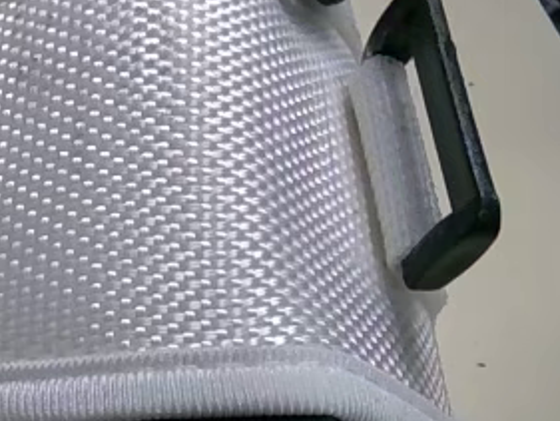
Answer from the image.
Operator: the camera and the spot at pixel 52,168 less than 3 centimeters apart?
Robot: No
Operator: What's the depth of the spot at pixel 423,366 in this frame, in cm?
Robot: 9.1
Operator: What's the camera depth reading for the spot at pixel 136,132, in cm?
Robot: 7.8
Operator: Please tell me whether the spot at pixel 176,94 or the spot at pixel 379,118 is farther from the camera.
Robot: spot at pixel 379,118
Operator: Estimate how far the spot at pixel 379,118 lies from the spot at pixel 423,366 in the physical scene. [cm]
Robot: 3.1
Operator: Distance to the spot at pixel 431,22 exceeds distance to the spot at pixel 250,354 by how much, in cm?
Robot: 3.7
